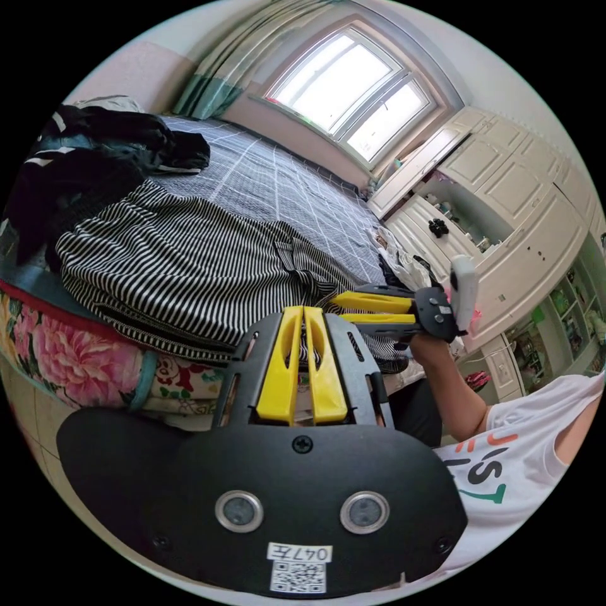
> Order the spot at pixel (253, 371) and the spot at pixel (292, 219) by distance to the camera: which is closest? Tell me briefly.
Should be the spot at pixel (253, 371).
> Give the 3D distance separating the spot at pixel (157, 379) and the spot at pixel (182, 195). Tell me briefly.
Looks like 35.0 centimetres.
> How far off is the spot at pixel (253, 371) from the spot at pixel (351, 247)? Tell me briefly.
Around 75.5 centimetres, point to point.
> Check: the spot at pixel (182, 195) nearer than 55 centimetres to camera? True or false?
True
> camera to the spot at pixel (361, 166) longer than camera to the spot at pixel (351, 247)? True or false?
True
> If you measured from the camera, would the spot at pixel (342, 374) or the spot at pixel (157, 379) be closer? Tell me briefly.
The spot at pixel (342, 374), it seems.
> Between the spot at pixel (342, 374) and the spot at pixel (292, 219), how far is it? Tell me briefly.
Around 55.4 centimetres, point to point.
